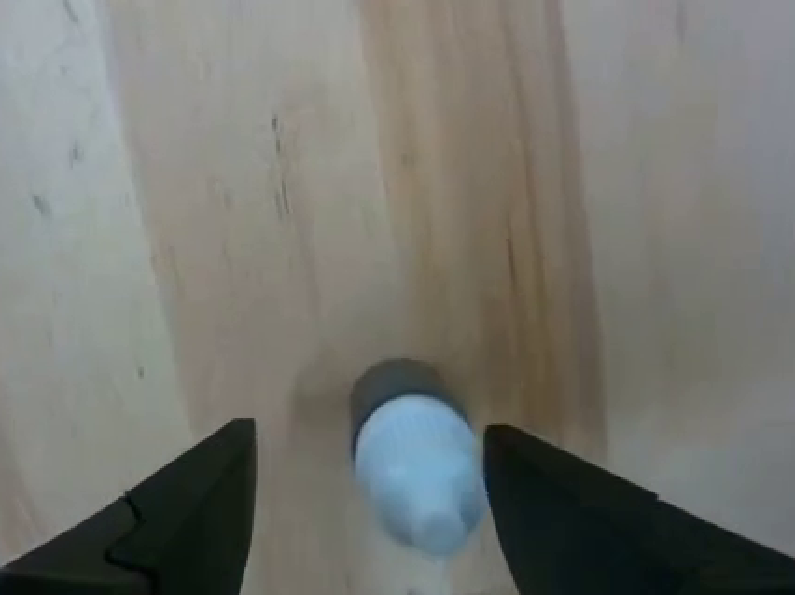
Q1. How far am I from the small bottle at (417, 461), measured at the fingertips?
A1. about 2.3 cm

